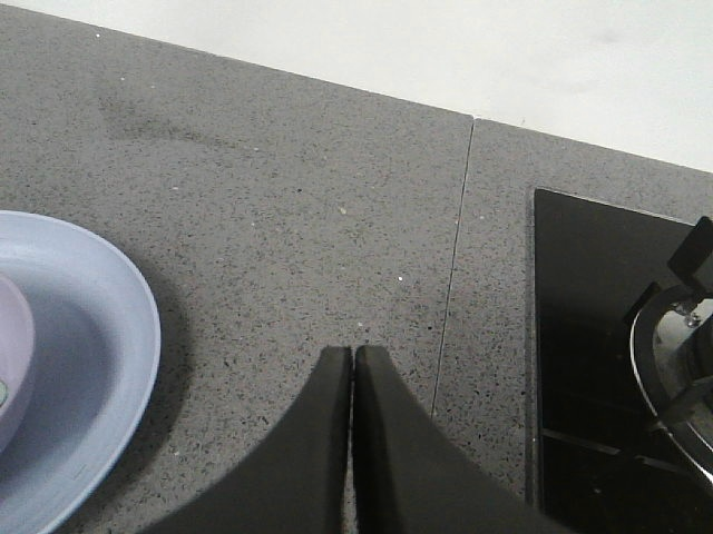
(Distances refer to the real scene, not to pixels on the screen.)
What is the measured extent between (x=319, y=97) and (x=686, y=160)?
353 millimetres

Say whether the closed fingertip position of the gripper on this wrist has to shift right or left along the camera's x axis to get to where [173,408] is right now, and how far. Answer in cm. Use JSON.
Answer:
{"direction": "left", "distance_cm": 9.6}

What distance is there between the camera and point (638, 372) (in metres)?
0.33

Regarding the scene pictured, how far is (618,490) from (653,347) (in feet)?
0.33

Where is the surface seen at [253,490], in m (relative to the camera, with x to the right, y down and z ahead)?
(-0.012, 0.029, 0.066)

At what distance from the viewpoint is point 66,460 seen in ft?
0.83

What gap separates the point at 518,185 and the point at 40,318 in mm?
366

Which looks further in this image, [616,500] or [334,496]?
[616,500]

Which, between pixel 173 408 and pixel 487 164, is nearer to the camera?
pixel 173 408

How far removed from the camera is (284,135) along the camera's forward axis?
18.87 inches

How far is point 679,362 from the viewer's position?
33.8 cm

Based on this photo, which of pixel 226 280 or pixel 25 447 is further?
pixel 226 280

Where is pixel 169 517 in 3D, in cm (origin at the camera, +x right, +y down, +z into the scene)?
(-2.0, 2.9, 5.9)

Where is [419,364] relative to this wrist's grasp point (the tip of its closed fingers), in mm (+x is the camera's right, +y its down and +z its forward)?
(37, 40, 207)

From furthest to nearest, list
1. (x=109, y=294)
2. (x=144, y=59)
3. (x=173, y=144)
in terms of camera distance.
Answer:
(x=144, y=59) → (x=173, y=144) → (x=109, y=294)

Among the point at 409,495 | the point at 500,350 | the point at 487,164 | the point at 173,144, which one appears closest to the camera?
the point at 409,495

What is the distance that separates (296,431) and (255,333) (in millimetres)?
252

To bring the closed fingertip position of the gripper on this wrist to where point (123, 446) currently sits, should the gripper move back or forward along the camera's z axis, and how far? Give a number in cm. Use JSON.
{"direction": "forward", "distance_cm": 12.0}

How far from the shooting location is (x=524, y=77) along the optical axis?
50.6 centimetres

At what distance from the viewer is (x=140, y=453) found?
269mm

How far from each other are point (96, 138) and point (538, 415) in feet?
1.25

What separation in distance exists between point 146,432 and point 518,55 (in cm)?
42.4

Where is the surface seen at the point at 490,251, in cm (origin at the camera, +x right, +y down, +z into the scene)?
(9.8, 0.4, 40.8)

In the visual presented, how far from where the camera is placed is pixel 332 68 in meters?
0.54

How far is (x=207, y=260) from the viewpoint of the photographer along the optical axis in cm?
36.3

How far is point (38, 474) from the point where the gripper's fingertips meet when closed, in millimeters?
205

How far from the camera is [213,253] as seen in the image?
36.9 cm
